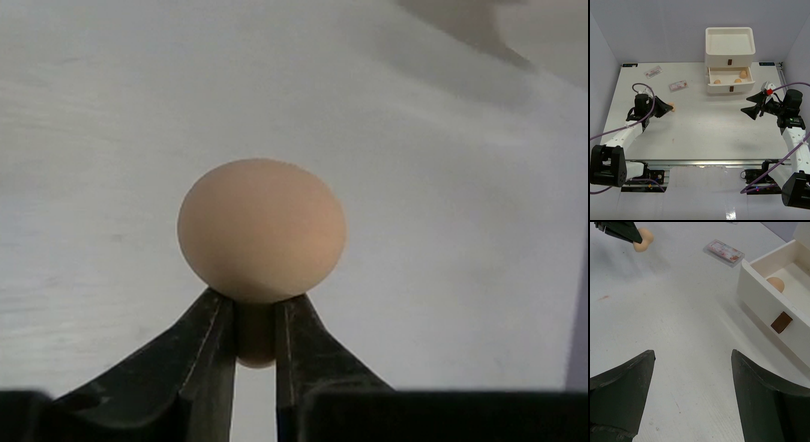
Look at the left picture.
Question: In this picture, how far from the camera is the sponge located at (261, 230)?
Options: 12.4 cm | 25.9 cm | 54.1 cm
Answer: 12.4 cm

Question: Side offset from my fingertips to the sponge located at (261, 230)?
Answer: Right by 0.2 cm

